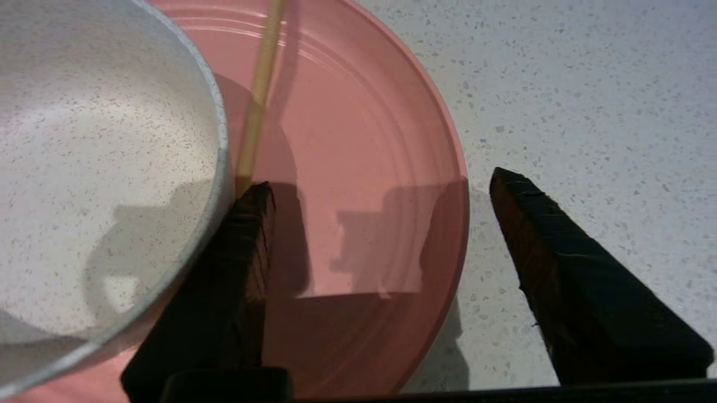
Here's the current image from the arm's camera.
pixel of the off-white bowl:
95,168
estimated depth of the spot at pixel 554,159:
0.179m
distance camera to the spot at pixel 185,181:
0.147m
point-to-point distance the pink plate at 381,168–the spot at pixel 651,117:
0.161m
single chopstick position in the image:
258,94
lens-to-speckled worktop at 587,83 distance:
0.200m
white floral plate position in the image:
not visible
